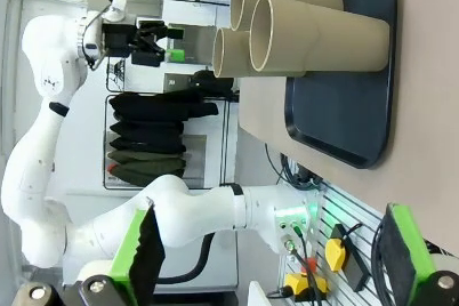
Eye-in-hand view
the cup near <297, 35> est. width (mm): 71
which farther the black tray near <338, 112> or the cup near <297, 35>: black tray
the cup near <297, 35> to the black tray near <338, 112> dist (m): 0.21
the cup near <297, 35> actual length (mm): 168
